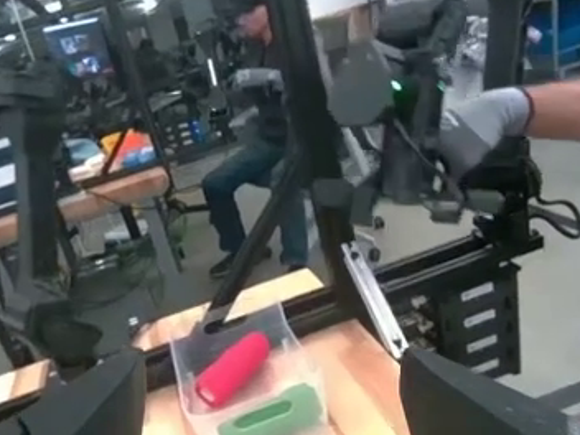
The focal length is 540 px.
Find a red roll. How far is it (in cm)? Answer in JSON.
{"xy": [234, 368], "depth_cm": 62.5}
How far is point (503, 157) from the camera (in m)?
0.69
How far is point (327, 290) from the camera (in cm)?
74.3
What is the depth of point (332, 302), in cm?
73.8
